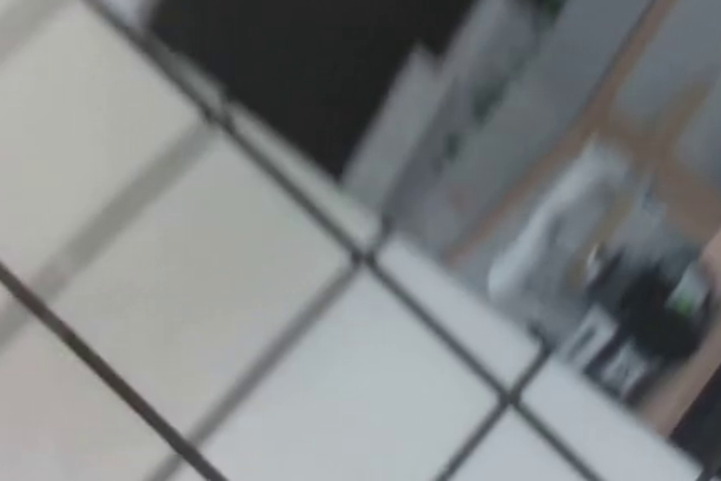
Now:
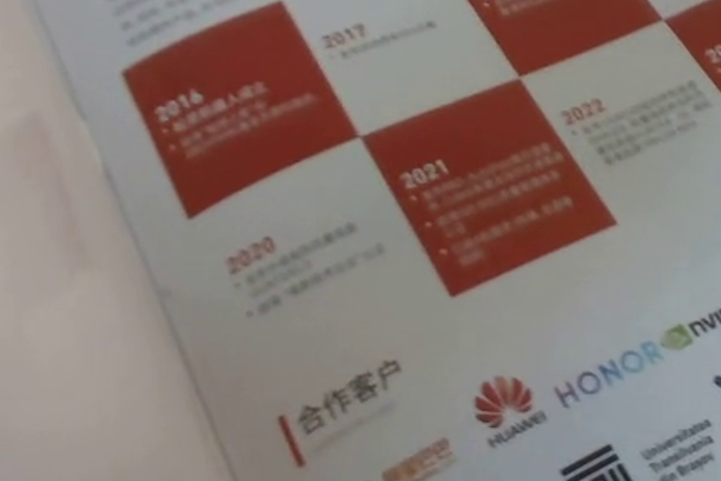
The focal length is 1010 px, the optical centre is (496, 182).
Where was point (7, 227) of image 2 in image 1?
out of view
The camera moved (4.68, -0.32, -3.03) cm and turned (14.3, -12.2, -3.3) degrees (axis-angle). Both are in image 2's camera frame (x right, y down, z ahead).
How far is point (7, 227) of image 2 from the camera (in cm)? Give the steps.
In image 1: out of view, so can't triangulate
Depth ~ 26.4 cm
